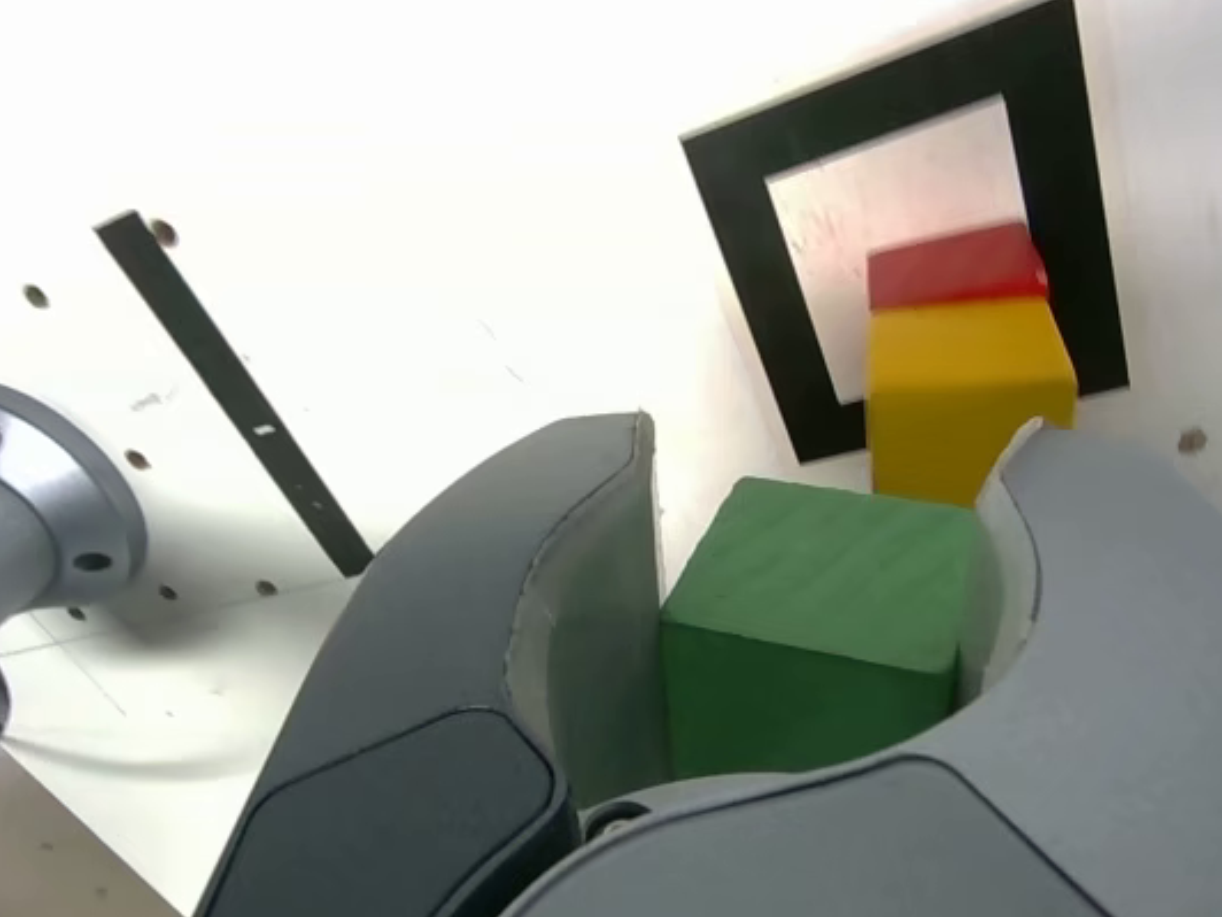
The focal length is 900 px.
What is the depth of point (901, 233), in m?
0.242
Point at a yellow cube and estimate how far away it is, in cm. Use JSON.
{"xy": [968, 371], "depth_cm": 18.1}
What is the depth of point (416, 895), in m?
0.062
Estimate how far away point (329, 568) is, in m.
0.357
